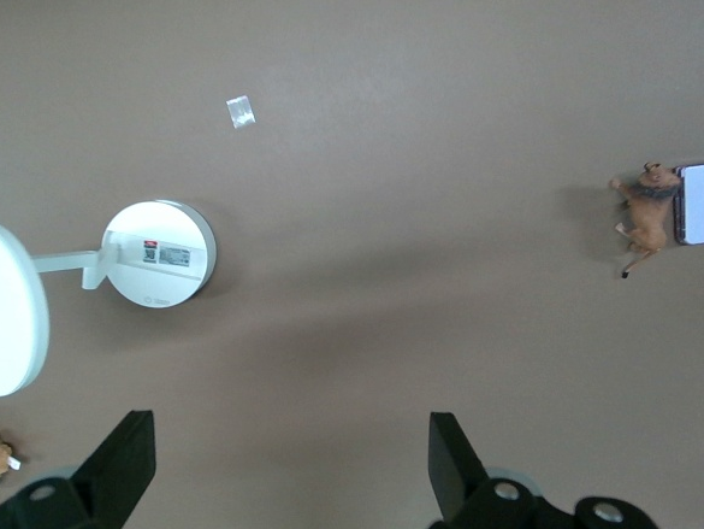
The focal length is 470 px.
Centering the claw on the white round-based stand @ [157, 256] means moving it 172 mm left and 21 mm up.
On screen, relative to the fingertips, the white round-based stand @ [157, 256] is higher.
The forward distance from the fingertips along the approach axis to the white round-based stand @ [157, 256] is 350 mm.
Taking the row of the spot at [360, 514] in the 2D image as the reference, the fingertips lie above it.
